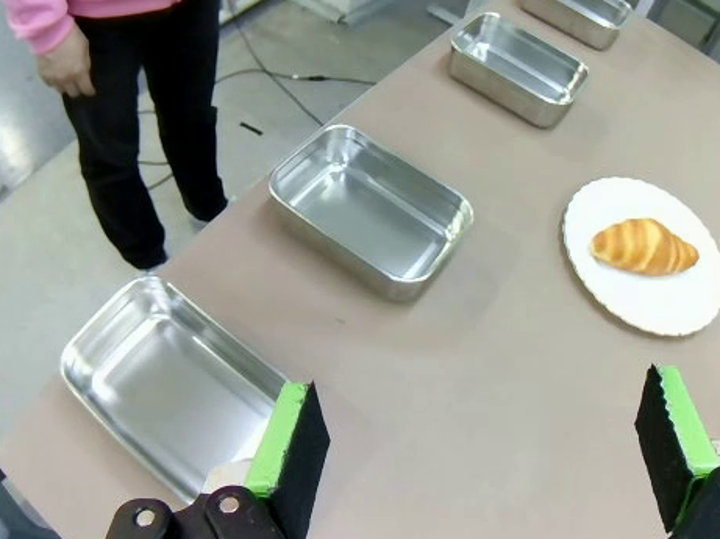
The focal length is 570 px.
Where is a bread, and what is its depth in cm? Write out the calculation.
Location: (644, 247)
Edge pixels: (645, 217), (645, 274)
Span in pixels = 274 - 217 = 57 px
Actual span: about 6.6 cm
Depth = focal length * actual span / span in pixels = 570 * 6.6 / 57 = 66.0 cm
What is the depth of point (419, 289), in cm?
52.1
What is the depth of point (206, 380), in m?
0.457
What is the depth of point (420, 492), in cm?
44.7
